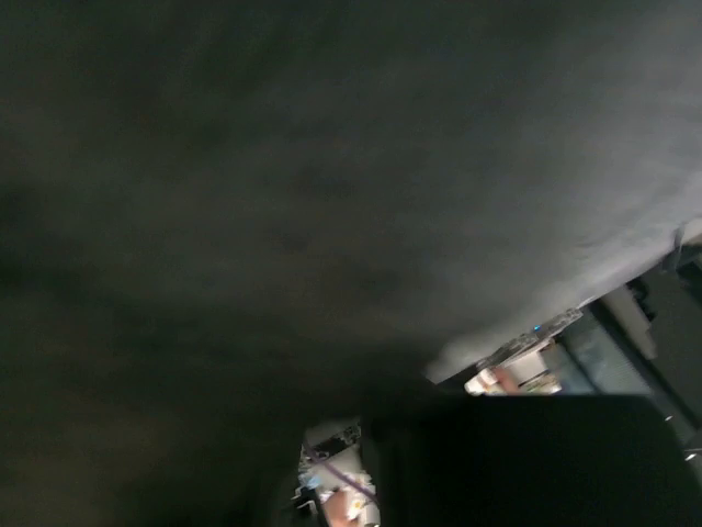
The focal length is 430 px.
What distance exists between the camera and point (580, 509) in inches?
1.15

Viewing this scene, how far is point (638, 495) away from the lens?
30 mm

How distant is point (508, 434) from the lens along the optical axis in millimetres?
32

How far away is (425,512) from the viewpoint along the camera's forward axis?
0.043m

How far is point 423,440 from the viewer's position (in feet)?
0.134

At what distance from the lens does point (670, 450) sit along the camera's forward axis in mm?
31

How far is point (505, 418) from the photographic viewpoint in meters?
0.033

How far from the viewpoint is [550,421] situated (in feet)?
0.109

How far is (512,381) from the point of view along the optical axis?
3.454 ft
